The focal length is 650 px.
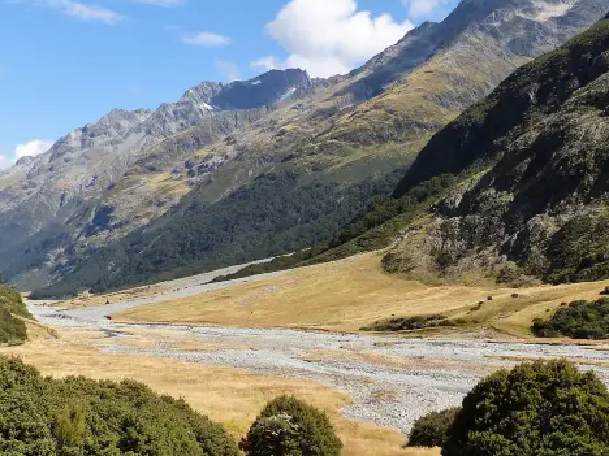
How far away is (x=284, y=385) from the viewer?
46373mm

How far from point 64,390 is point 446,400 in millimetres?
29550

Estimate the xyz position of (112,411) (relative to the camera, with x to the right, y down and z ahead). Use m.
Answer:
(-4.52, 4.38, 15.74)

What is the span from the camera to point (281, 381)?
4899cm

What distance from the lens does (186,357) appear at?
7061cm

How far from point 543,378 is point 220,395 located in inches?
957

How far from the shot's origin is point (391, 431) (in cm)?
3184

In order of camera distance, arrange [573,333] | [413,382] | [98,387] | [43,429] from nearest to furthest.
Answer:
[43,429] < [98,387] < [413,382] < [573,333]

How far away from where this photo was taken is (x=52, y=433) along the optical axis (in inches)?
555

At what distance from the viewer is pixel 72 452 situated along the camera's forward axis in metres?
13.9

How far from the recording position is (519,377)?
2061 centimetres

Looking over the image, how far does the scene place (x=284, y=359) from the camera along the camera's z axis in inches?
2715

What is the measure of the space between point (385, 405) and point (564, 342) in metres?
39.7

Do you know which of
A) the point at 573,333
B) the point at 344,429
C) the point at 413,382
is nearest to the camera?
the point at 344,429

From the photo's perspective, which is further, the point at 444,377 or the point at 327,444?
the point at 444,377

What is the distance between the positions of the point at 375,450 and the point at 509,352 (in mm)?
43442

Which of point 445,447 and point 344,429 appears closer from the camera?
point 445,447

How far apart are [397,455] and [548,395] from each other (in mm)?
8119

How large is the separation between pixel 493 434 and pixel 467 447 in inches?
46.3

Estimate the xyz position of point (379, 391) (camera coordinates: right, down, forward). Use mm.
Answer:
(5357, 11631, 45429)

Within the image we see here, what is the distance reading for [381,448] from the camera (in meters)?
27.4

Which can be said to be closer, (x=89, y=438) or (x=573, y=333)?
(x=89, y=438)

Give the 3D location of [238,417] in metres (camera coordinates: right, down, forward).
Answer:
(-3.24, 9.62, 32.92)
